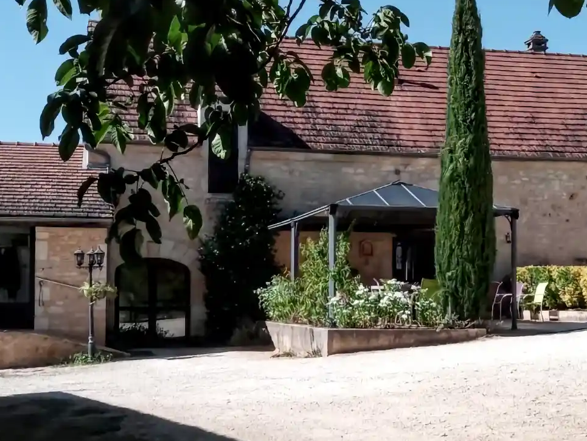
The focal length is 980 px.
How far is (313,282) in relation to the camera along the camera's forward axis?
15126mm

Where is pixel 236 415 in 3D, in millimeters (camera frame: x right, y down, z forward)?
(-525, 1792, 9073)

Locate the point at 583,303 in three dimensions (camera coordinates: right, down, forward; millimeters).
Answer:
(5570, 1594, 18680)

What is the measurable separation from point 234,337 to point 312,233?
2.63 m

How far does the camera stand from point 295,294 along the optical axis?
15705 mm

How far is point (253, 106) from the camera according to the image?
278 cm

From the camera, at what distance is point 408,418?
8.50m

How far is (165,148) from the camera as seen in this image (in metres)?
3.61

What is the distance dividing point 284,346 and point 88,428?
23.7ft

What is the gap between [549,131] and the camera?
2166 centimetres

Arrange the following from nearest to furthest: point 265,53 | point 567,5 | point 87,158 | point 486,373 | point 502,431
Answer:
point 567,5
point 265,53
point 502,431
point 486,373
point 87,158

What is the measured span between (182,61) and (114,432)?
6.39 meters

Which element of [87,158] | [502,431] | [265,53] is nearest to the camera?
[265,53]

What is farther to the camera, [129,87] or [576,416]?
[576,416]

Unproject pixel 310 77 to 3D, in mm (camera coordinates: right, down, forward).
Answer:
(77, -637, 4361)

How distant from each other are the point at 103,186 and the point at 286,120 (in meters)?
17.4

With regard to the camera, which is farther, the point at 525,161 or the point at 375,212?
the point at 525,161

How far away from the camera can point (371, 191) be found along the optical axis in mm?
17605

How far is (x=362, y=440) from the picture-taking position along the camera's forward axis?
7631mm

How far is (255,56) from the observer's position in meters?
2.55

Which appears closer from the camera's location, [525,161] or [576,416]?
[576,416]

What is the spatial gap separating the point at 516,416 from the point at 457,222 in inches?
306

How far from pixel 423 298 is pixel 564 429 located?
743cm
